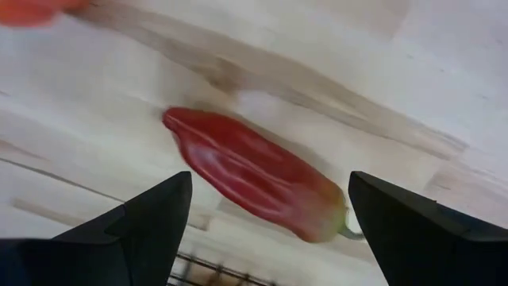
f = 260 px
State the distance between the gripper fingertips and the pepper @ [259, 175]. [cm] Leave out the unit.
3.9
